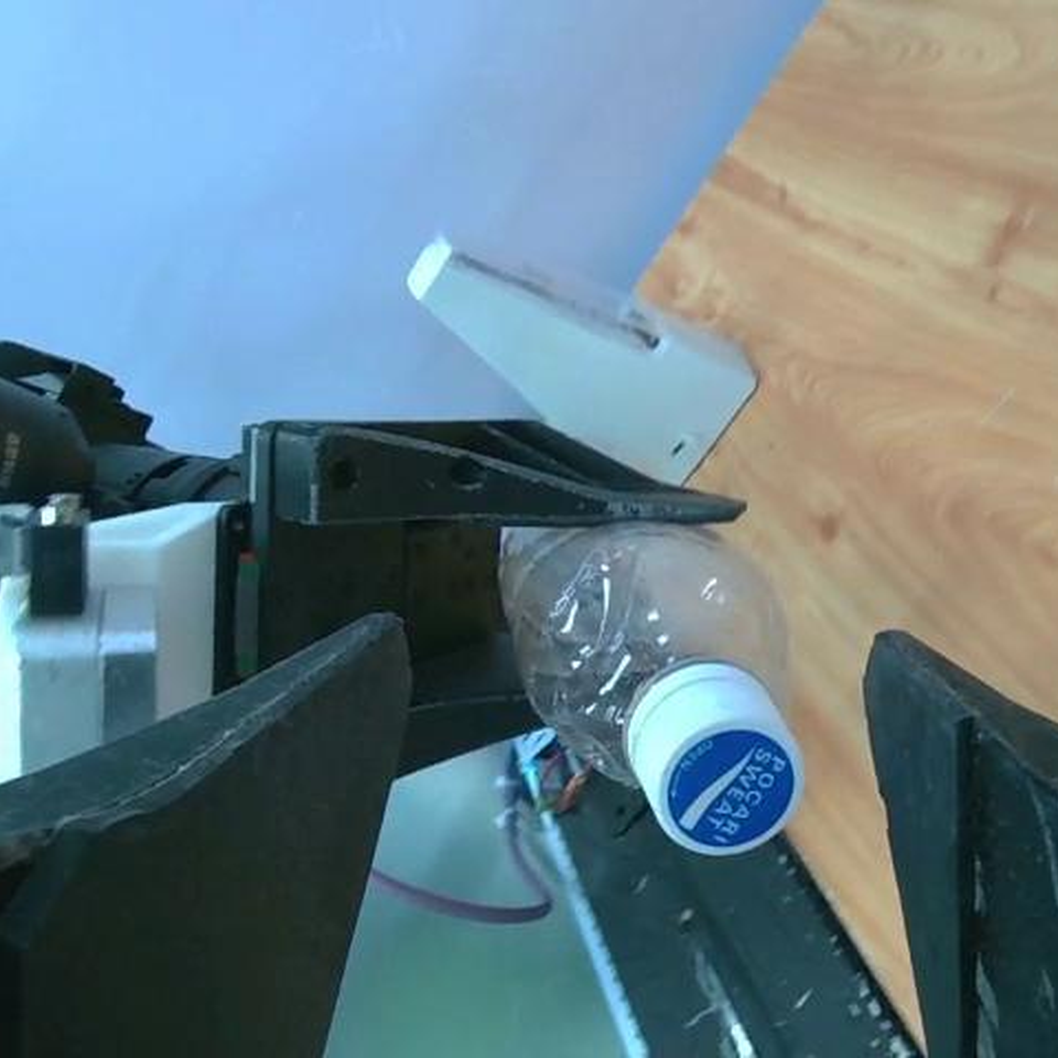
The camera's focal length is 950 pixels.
**Question:** To centre the cap at x=717, y=761 in the frame, would a right or left pan of the camera help?
**Answer:** right

**Question:** If this photo were flipped top-to-bottom, on which side of centre would the cap at x=717, y=761 be: right or left?
**Answer:** right

